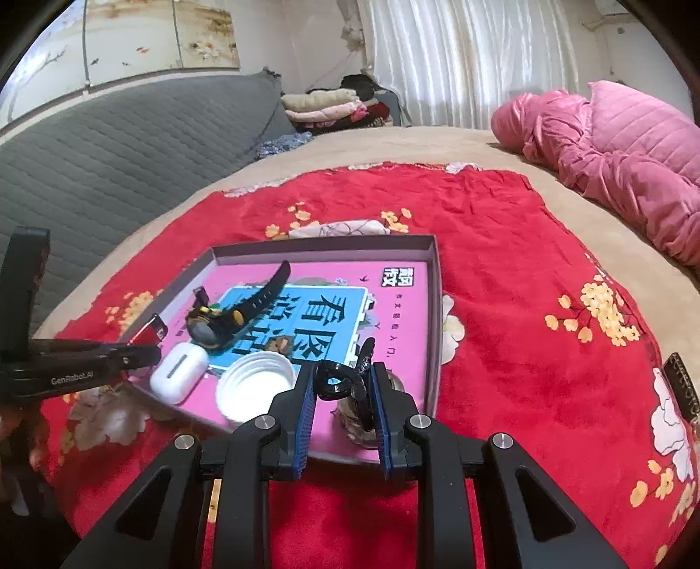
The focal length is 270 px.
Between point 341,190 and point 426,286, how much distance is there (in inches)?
12.38

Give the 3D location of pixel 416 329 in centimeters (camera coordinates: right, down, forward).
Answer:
(5.6, 2.3, 20.7)

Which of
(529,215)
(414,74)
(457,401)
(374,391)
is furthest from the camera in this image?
(414,74)

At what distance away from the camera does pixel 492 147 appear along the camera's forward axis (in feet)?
2.587

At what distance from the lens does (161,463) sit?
54mm

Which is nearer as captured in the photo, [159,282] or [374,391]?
[374,391]

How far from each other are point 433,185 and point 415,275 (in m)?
0.299

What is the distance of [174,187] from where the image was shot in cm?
80.0

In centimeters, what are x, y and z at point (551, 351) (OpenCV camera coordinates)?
(16.4, 4.0, 16.6)

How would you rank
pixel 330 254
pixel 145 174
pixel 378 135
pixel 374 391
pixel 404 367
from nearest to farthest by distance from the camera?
pixel 374 391, pixel 404 367, pixel 330 254, pixel 145 174, pixel 378 135

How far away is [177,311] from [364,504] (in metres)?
0.296

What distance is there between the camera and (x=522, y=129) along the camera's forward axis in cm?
59.6

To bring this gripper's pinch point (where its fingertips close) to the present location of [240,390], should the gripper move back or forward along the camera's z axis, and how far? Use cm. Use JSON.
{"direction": "forward", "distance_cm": 1.9}

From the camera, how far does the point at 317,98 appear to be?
1.457 meters

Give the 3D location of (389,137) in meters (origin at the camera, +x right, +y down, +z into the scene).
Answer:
(0.206, -0.761, 1.080)

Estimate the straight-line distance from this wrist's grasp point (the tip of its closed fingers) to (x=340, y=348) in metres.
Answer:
0.079

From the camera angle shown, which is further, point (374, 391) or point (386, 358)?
point (386, 358)

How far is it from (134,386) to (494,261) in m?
0.376

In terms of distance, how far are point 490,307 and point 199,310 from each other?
25.3cm

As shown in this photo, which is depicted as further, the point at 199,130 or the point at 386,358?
the point at 199,130

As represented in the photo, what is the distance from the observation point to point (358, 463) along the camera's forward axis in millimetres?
108

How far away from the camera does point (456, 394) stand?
162 mm

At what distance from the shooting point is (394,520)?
0.108 m

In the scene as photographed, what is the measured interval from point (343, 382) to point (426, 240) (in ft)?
0.652

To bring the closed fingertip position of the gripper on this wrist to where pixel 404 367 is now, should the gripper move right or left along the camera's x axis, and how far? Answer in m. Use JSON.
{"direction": "right", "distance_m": 0.040}

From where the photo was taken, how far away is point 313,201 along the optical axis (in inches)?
17.31

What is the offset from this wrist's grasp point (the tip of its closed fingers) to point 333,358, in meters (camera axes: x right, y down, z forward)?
(-0.010, 0.007, 0.072)
